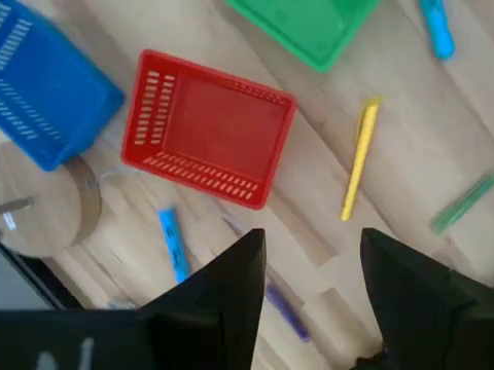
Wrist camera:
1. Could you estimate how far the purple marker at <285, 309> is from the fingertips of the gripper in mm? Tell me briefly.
Distance is 315 millimeters.
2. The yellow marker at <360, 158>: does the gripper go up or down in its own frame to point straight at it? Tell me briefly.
Shift down.
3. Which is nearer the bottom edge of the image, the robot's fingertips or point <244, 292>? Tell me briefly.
Point <244, 292> is nearer the bottom of the image than the robot's fingertips.
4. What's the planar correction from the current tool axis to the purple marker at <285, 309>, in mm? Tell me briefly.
It's 11 millimeters to the left and 218 millimeters down.
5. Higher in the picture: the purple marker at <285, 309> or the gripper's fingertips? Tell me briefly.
In the picture, the gripper's fingertips appear higher than the purple marker at <285, 309>.
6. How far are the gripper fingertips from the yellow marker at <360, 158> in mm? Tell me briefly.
I estimate 254 millimeters.
